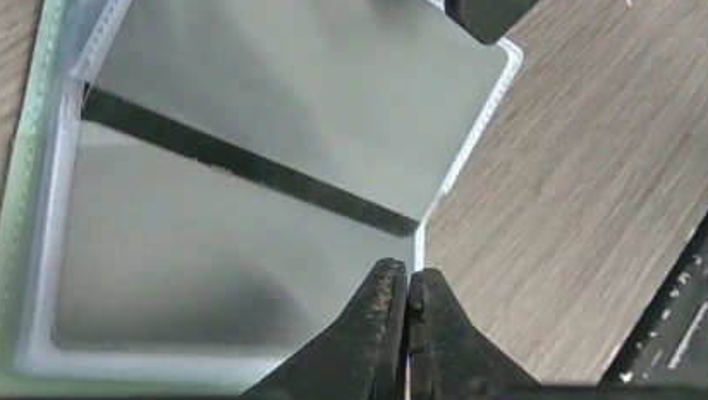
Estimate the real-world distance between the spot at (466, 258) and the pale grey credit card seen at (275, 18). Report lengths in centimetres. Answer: 9.7 cm
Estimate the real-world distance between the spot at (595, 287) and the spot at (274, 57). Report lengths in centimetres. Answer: 15.0 cm
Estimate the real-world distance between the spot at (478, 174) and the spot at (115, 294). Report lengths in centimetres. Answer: 11.5 cm
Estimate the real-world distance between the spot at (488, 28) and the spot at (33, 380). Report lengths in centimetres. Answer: 11.2 cm
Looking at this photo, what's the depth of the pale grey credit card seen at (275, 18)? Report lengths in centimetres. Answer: 15.6 cm
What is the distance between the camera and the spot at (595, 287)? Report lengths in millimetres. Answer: 253 mm
